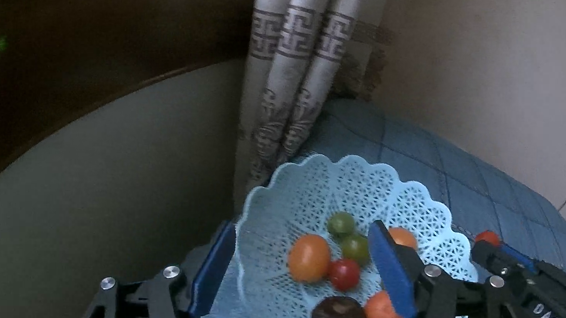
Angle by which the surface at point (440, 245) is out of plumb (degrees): 37 deg
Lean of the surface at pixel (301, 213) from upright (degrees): 48 deg
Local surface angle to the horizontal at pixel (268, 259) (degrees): 44 deg
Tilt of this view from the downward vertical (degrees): 51 deg
